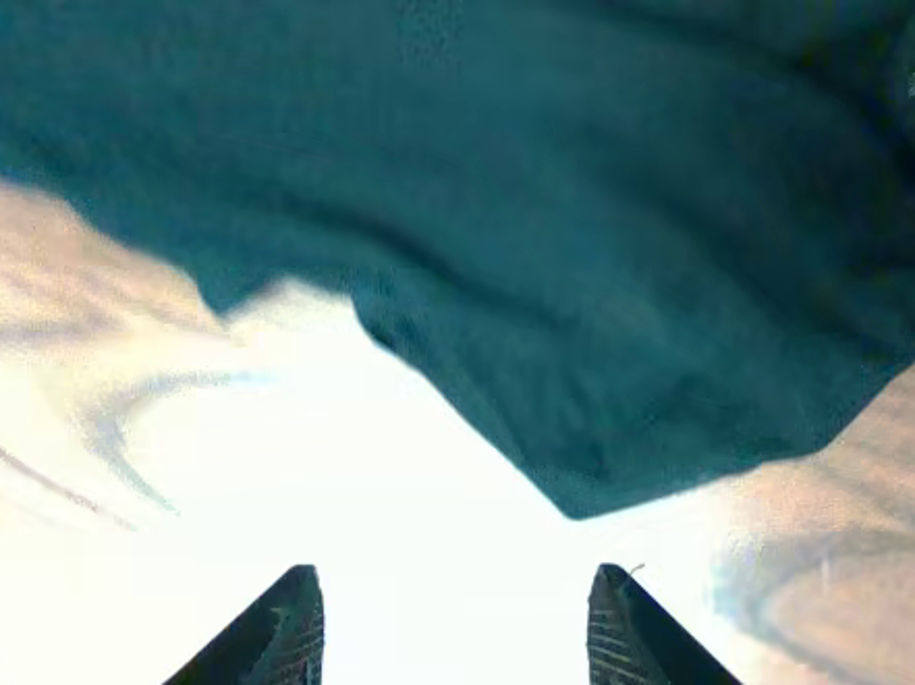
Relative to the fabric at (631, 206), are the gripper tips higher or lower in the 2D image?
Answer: lower
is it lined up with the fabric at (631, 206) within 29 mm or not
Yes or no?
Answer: no
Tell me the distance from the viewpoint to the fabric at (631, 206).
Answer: 200 mm
